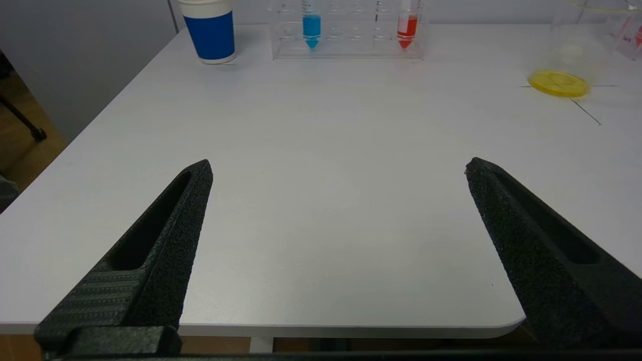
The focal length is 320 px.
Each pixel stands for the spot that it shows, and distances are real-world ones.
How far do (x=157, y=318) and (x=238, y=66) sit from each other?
0.486 m

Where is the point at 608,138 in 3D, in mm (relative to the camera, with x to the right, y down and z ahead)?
(321, -44, 355)

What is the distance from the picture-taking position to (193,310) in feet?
0.717

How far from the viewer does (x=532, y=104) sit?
41.0 centimetres

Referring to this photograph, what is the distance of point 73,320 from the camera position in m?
0.062

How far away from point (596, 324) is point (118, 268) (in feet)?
0.337

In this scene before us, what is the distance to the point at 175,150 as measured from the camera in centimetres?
34.9

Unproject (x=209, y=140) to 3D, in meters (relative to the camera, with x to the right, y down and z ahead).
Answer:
(-0.120, -0.042, 0.361)

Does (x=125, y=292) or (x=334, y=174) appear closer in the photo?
(x=125, y=292)

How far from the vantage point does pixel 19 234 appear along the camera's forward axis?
0.876 feet

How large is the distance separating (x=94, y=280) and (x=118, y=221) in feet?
0.788

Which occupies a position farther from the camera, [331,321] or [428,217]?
[428,217]

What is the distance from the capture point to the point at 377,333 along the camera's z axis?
0.689ft

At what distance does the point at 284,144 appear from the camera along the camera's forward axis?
1.157 feet

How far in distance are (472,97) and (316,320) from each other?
0.357m

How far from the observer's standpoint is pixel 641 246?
9.82 inches

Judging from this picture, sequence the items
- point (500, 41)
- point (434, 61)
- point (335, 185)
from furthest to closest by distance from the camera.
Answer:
point (500, 41) > point (434, 61) > point (335, 185)
